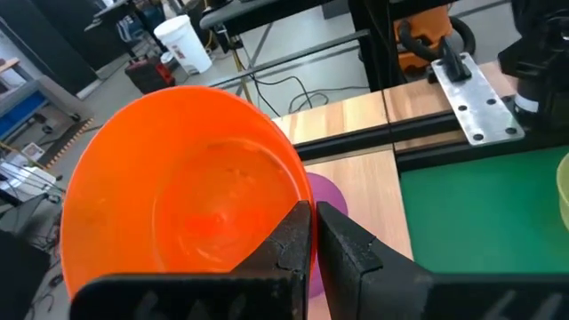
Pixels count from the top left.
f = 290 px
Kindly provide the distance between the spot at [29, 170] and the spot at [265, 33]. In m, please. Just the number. 2.78
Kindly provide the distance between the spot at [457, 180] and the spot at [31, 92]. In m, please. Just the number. 4.85
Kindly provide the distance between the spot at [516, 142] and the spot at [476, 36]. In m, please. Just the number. 2.13
